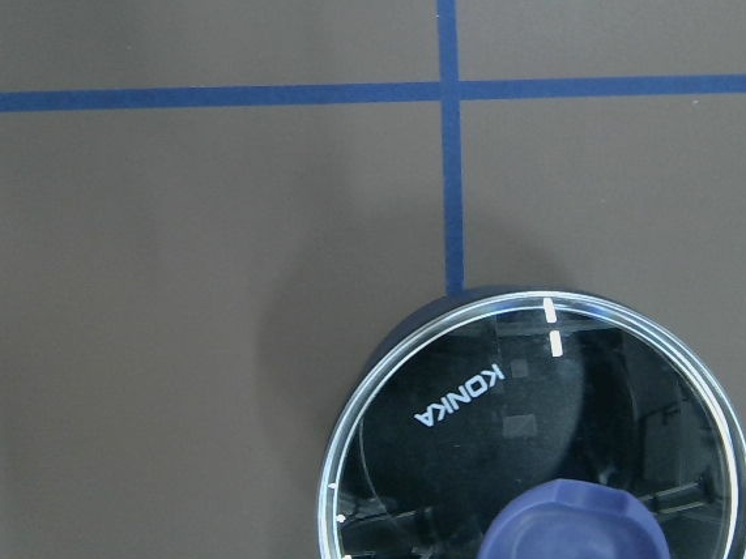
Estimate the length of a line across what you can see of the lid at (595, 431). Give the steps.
Real size ≈ 16.3 cm
Endpoints: (335, 431), (740, 431)
Size in the image = 740 - 335 = 405 px
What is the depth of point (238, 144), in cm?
32.0
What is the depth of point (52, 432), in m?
0.321
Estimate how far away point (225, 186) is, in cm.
32.1
